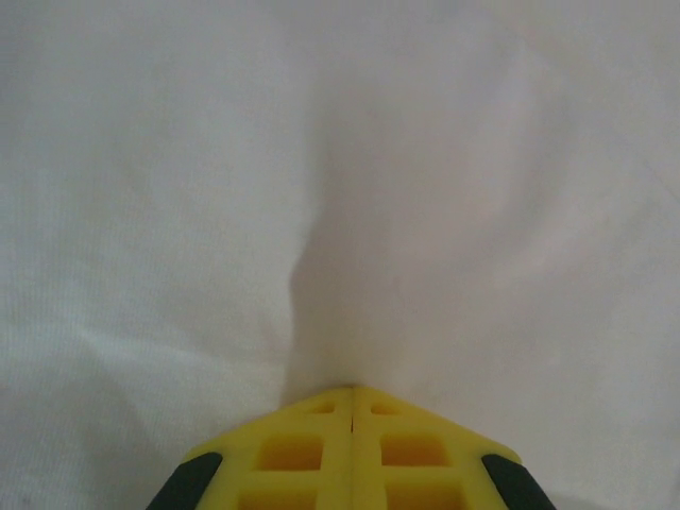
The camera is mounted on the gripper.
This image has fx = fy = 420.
1. From where this photo was taken, how far away is the white cloth seen at column 351, row 244? Tell me briefly.
3.8 inches, roughly.
2. Tell me how far it is between the spot at column 477, row 395 and the white cloth seen at column 351, row 244. Tell me briefly.
Roughly 2.0 inches.
3. Please tell me the depth of the spot at column 644, row 250 as seen from the camera. Tell me briefly.
I'd say 4.7 inches.
4. Camera-to-spot at column 318, row 325 range? Tell me briefly.
I'd estimate 3.7 inches.
5. Guess how far the spot at column 163, row 82 is from the lens. Tell me briefly.
Approximately 3.4 inches.
6. Between the spot at column 644, row 250 and the spot at column 584, row 287, what's the distance? Tell me briefly.
Just about 0.9 inches.
